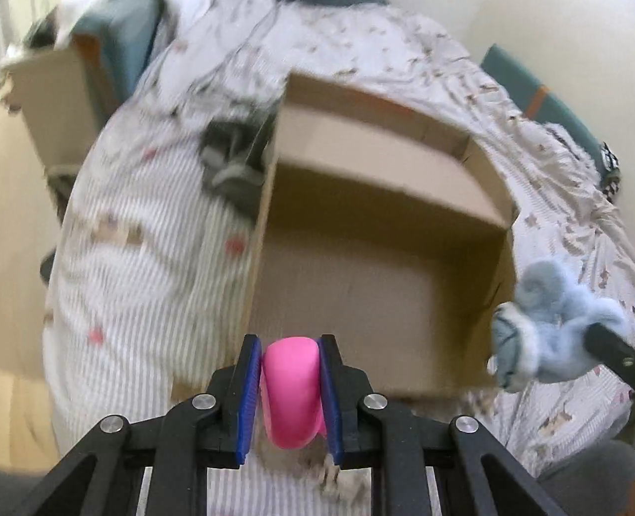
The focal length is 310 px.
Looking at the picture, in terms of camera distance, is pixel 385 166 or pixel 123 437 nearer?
pixel 123 437

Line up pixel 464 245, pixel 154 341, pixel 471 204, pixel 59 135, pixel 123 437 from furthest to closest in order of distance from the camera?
pixel 59 135 > pixel 464 245 > pixel 471 204 > pixel 154 341 > pixel 123 437

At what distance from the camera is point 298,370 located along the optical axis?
3.98 inches

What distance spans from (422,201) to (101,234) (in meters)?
0.362

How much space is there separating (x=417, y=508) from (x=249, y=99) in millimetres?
596

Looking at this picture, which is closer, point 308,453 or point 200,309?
point 308,453

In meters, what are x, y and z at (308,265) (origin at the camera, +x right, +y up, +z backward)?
(-0.010, -0.009, -0.340)

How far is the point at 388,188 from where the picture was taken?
11.09 inches

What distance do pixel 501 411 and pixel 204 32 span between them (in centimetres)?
89.3

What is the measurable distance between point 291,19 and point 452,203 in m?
1.053

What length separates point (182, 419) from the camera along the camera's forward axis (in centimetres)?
6.8

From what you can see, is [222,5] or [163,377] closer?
[163,377]

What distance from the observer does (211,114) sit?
0.428 m

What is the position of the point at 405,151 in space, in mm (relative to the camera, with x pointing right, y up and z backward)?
(116, 137, -369)

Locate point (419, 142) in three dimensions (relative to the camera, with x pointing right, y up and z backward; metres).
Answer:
(0.158, 0.174, -0.424)

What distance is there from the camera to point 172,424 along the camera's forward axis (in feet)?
0.217

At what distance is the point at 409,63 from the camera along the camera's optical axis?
922 millimetres

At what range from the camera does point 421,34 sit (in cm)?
104.5

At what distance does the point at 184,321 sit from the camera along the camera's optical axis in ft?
0.912

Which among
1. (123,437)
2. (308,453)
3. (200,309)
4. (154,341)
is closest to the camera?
(123,437)

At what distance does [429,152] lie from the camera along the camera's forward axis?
1.316ft

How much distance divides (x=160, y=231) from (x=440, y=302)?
13.84 inches

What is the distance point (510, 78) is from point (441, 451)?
162.1 centimetres
